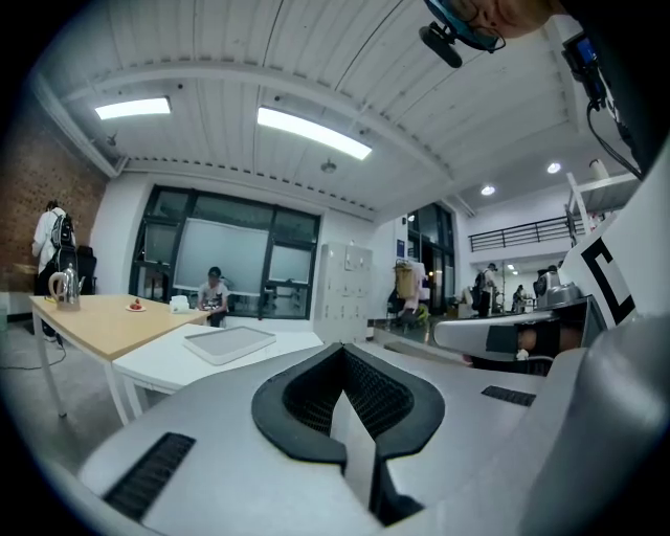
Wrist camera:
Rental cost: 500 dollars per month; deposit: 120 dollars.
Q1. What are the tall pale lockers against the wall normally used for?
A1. Storing belongings

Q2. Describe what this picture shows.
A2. A wide fisheye view over a grey gripper shows a white-walled room with tables, lockers, large dark-framed windows and several people.

Q3. Determine whether the surface at (224, 173) is positioned farther from the camera than the surface at (406, 156).
A3. Yes

Q4. Guess how far the tray at (227, 341) is from the lens.
A4. 0.58 metres

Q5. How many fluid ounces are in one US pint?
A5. 16 fluid ounces

Q6. The person at (211, 293) further away than the surface at (220, 357)?
A6. Yes

Q7. What is the distance between the tray at (227, 341) and the person at (211, 293), measured point to point?
A7. 1.87 metres

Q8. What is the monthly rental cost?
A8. The rental cost is 500 dollars per month.

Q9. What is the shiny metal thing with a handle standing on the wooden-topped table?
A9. A metal jug or pot

